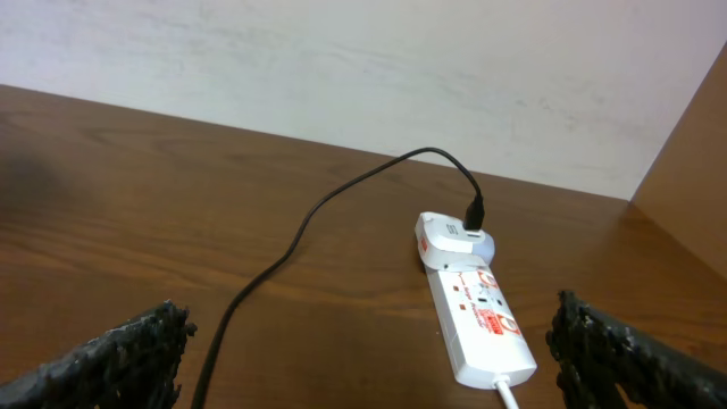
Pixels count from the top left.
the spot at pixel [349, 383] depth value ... 25.7 centimeters
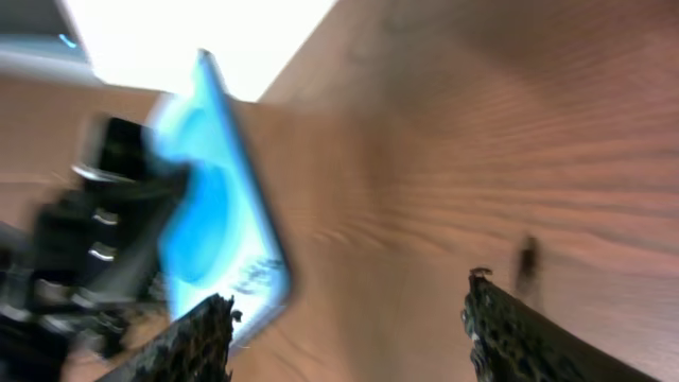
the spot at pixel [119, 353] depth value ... 23.9 centimeters
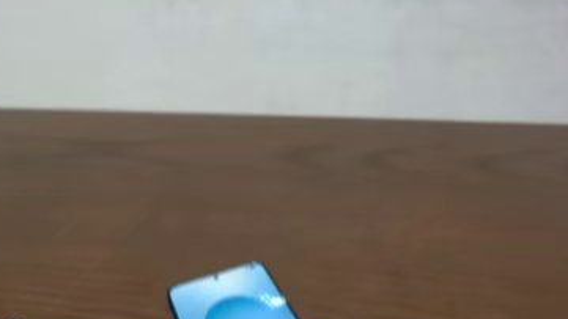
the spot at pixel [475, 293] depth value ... 36.7 centimeters
